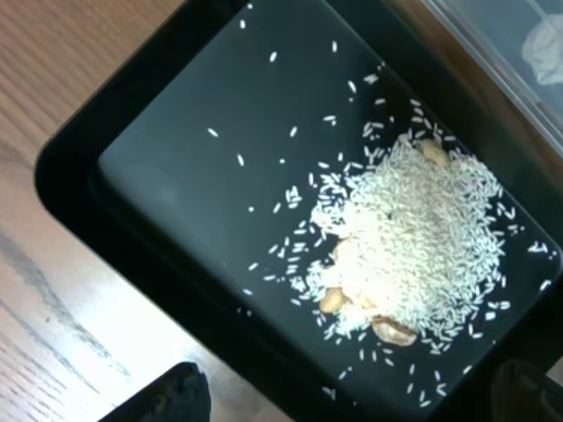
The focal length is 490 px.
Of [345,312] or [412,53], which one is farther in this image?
[345,312]

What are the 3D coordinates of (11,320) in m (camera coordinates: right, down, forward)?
(-0.150, 0.062, 0.294)

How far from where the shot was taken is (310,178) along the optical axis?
28.2 centimetres

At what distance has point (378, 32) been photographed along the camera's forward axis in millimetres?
268

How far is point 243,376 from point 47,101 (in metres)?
0.183

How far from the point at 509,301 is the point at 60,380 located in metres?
0.272

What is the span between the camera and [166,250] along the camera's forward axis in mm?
288

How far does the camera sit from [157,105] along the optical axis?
27.9 cm

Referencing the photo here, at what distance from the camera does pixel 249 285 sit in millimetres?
289

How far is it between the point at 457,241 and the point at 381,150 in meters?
0.072

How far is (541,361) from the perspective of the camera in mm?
267

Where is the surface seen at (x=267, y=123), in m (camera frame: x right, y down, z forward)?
(-0.007, -0.050, 0.280)

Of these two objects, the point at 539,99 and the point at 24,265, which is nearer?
the point at 539,99

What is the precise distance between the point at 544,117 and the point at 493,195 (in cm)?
5.6

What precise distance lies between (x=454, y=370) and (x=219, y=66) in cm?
23.0

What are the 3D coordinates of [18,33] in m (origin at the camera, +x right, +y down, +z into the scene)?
(-0.139, -0.095, 0.281)

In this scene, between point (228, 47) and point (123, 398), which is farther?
point (123, 398)

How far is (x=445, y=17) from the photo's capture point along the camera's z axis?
27.0 cm

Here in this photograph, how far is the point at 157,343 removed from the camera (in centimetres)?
29.4

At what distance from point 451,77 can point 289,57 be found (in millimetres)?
93

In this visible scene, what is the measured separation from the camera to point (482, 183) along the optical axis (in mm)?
282
